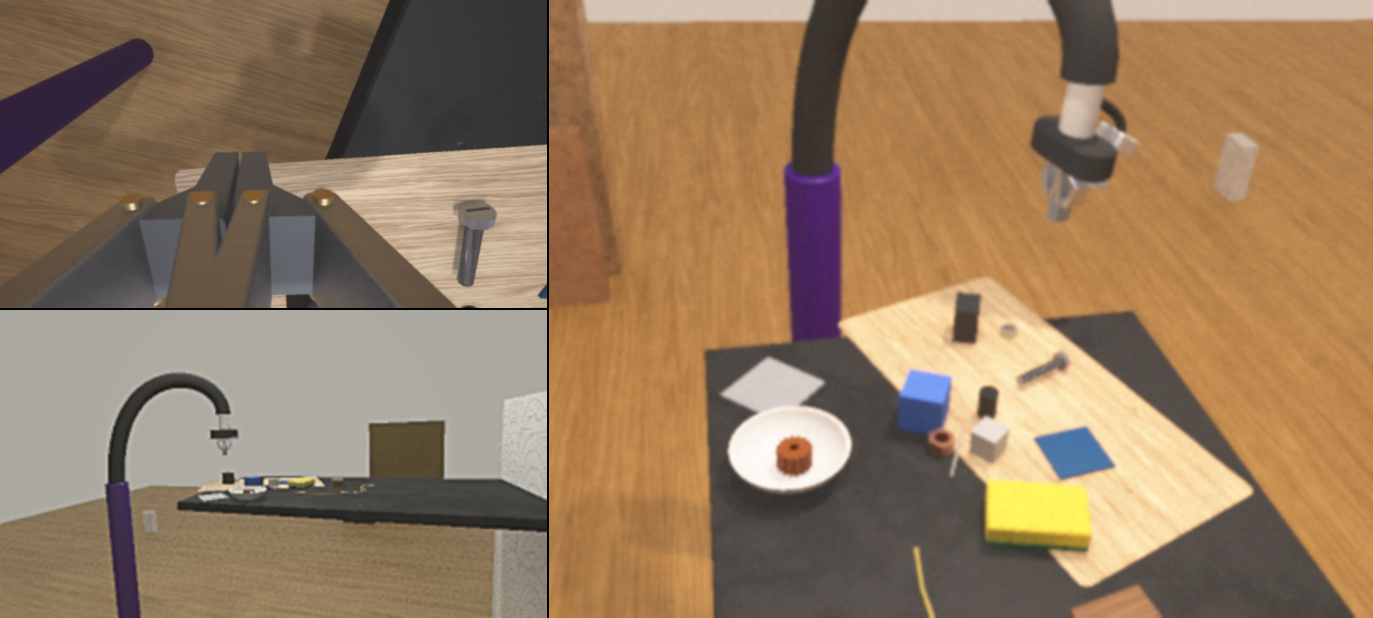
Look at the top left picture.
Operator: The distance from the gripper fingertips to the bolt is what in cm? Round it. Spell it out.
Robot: twenty centimetres
